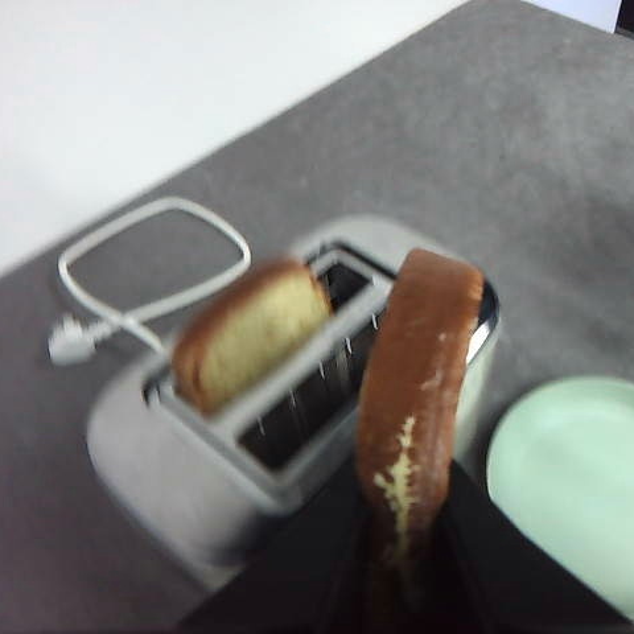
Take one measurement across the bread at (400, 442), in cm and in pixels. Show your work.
Physical span: about 1.5 cm
Endpoints: (356, 435), (452, 452)
Apparent span = sqrt((452 - 356)^2 + (452 - 435)^2) = 97 px
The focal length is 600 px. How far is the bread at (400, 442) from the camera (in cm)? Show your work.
Distance from the camera = focal length * physical span / apparent span = 600 * 1.5 / 97 = 9.3 cm
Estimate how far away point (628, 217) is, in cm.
71.4
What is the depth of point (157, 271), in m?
0.652
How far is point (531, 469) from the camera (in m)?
0.513
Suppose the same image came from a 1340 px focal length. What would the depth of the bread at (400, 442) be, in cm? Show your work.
Distance from the camera = focal length * physical span / apparent span = 1340 * 1.5 / 97 = 20.7 cm
